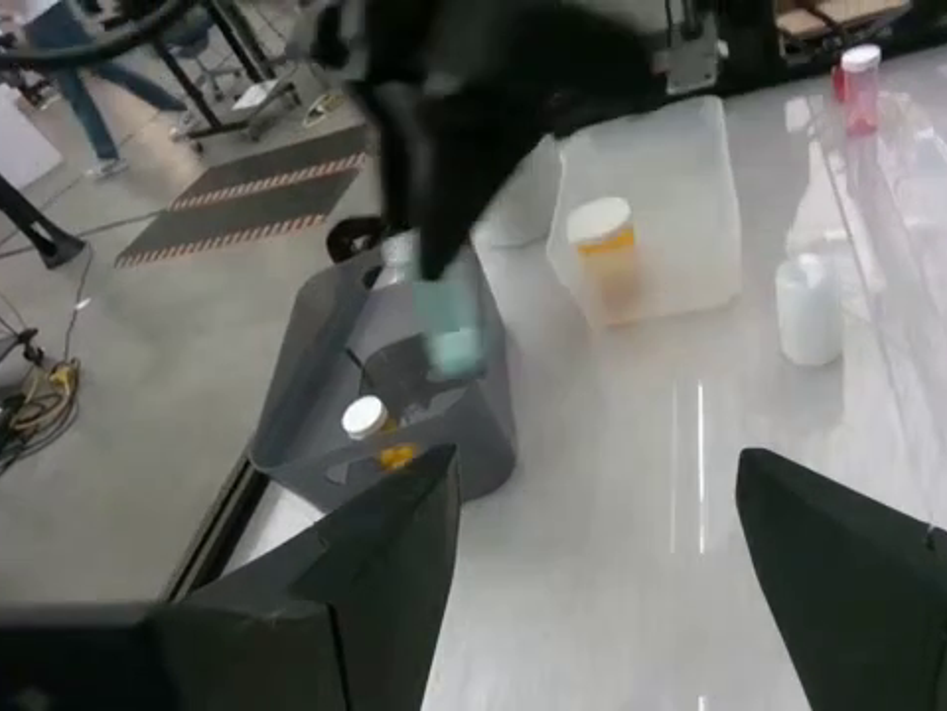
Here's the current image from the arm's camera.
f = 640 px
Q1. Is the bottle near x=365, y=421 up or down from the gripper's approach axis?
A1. It's down.

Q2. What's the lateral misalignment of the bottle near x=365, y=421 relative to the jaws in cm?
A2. 11.6cm to the left, approximately.

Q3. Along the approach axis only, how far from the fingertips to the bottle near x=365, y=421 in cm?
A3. 24.4cm or so.

